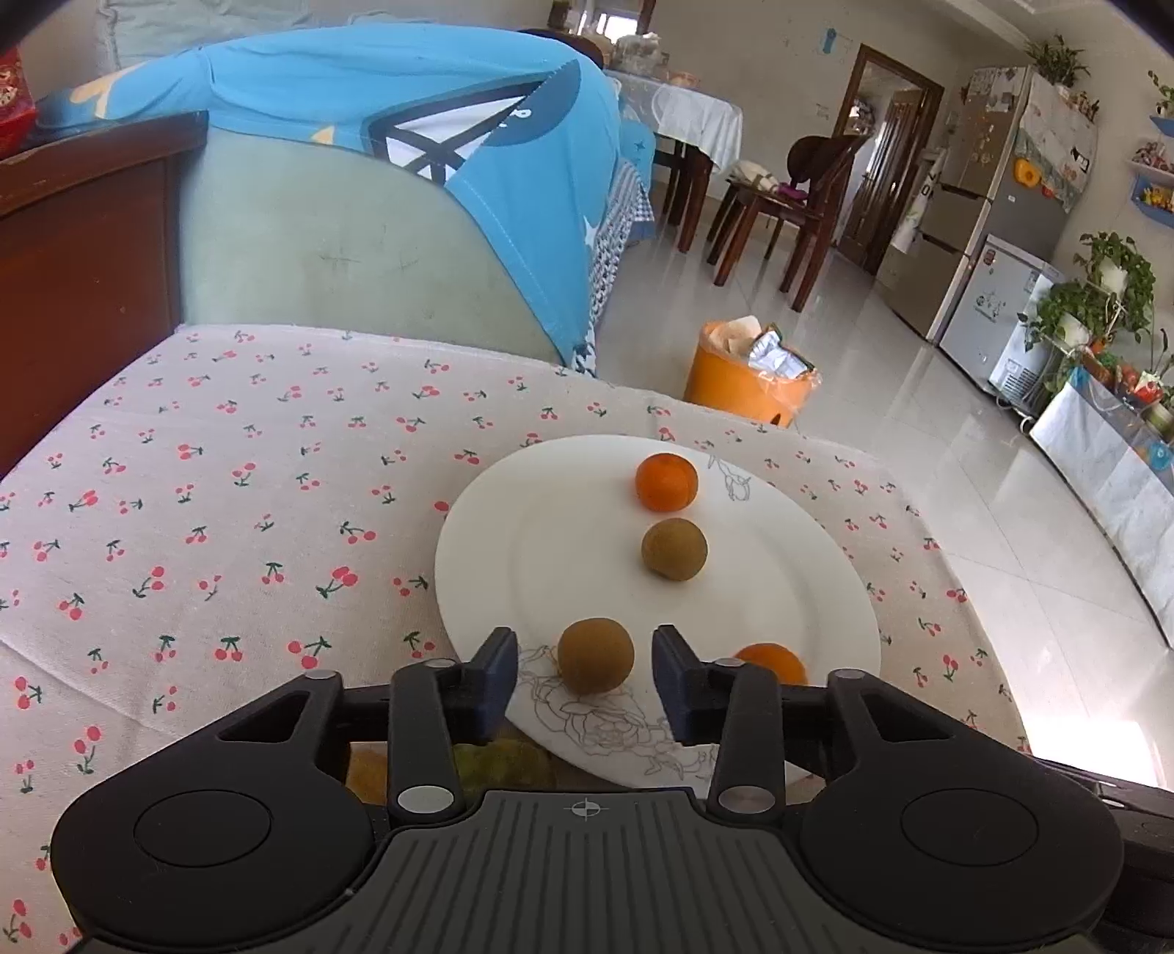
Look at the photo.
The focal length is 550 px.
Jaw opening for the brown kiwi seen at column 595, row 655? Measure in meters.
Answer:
0.027 meters
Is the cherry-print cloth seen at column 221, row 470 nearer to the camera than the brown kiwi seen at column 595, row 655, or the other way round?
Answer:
the brown kiwi
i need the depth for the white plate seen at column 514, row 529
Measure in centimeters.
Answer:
24.3 centimeters
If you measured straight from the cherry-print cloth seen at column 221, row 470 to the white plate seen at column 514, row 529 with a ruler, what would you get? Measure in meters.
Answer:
0.154 meters
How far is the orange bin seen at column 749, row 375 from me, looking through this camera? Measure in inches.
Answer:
28.2 inches
